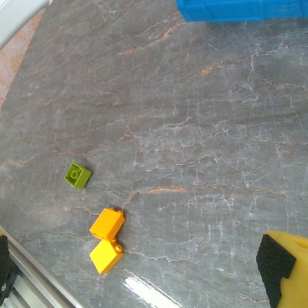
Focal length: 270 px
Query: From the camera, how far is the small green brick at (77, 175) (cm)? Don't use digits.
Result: Forty-three centimetres.
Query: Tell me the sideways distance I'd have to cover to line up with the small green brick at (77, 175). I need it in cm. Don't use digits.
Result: Nine centimetres left.
